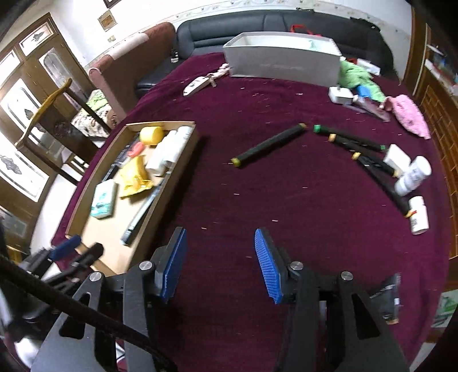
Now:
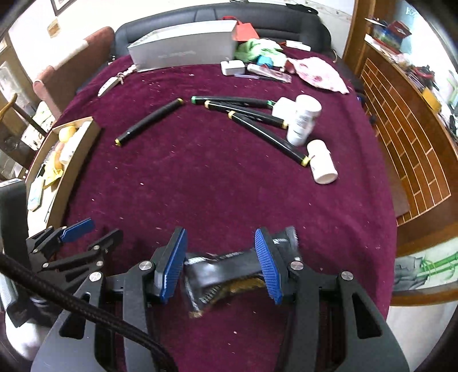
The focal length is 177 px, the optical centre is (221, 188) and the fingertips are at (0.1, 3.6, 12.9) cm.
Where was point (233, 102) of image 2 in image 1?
[353, 140]
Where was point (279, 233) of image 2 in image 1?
[389, 278]
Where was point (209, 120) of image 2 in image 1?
[334, 156]
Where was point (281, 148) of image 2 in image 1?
[394, 199]
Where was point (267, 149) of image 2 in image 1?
[383, 198]
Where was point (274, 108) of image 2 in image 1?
[386, 154]
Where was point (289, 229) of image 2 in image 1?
[396, 275]
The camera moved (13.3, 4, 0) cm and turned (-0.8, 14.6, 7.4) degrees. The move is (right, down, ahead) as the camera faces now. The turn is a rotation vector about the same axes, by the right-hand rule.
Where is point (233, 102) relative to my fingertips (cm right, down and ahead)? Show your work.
Match in image 1: (353, 140)
Lens distortion: too large to triangulate
Depth ≈ 28.8 cm
Right of the camera ≈ 2.1 cm
Down from the camera ≈ -15.4 cm
From the fingertips = (right, down, depth) - fingertips = (2.1, -15.4, 28.8) - (0.1, 3.6, 12.9) = (2.0, -19.0, 15.9) cm
Between the fingers? no
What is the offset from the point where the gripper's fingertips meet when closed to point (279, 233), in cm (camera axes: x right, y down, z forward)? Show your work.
Match in image 1: (389, 278)
Lens distortion: too large to triangulate
Depth ≈ 18.1 cm
Right of the camera ≈ 6.3 cm
Down from the camera ≈ 4.9 cm
From the fingertips = (right, down, depth) - fingertips = (6.3, 4.9, 18.1) - (0.1, 3.6, 12.9) = (6.2, 1.3, 5.2) cm
Between the fingers? no
